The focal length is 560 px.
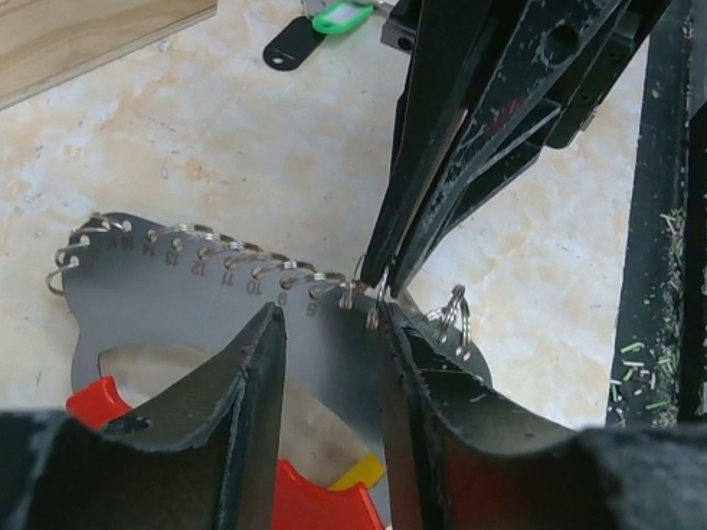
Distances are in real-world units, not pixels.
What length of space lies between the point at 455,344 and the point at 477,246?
0.11 m

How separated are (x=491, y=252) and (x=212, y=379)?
0.20m

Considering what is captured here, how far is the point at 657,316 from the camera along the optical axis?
0.29 m

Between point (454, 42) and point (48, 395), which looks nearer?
point (454, 42)

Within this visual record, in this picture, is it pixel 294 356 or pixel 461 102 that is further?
pixel 294 356

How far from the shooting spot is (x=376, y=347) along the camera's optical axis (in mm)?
172

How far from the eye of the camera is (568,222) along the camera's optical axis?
11.40 inches

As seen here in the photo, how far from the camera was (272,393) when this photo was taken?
0.12 meters

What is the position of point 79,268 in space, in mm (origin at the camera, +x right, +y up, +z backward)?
(-96, -1, -192)

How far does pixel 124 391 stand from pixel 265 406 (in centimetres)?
12.8

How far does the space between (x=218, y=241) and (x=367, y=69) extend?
175 millimetres

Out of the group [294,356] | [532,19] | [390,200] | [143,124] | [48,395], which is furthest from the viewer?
[143,124]

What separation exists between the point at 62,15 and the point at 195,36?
0.07 meters

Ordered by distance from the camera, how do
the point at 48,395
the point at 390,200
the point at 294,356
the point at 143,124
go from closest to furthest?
1. the point at 390,200
2. the point at 294,356
3. the point at 48,395
4. the point at 143,124

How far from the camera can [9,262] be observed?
220 millimetres

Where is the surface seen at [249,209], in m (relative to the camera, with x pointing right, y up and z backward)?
(-0.048, 0.026, -0.256)

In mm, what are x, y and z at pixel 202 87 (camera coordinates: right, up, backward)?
(-79, 93, -286)

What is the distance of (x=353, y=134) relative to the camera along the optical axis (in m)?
0.29

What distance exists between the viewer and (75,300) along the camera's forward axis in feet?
0.64

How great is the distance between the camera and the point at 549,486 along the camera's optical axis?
3.9cm

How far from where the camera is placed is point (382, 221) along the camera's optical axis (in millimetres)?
160

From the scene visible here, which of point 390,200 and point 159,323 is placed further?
point 159,323

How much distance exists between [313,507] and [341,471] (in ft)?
0.10
